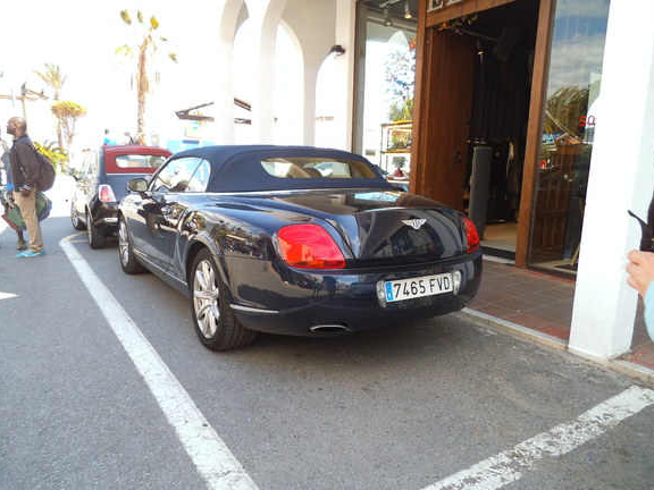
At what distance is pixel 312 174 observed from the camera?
398 centimetres

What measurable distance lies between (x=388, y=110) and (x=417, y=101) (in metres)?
1.32

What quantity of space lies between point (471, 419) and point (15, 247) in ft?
23.8

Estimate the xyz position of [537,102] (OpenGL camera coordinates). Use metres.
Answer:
(2.43, 1.65, -5.45)

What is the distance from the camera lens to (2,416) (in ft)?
8.08

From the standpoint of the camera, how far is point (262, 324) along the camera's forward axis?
9.32 feet

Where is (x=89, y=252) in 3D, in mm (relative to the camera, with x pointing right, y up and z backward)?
(-3499, -109, -6868)

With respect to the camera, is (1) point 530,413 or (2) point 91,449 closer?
(2) point 91,449

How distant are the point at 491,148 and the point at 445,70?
1451 millimetres

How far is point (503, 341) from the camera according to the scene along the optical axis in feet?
11.8

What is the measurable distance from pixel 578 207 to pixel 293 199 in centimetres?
416

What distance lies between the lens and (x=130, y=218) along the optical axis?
16.6 ft

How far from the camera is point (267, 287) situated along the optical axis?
2.75m

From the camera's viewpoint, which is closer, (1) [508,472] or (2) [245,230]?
(1) [508,472]

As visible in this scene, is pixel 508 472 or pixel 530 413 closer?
pixel 508 472

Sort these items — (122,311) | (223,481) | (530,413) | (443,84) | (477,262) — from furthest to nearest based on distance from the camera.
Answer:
1. (443,84)
2. (122,311)
3. (477,262)
4. (530,413)
5. (223,481)

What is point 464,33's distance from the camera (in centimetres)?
707

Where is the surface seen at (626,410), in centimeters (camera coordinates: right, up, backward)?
(166, -92, -262)

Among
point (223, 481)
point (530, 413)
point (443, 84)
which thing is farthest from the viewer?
point (443, 84)

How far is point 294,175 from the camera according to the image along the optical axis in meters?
3.92

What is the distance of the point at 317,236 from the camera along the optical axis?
106 inches

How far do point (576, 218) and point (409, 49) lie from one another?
3.87 metres

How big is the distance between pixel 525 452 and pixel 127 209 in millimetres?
4506
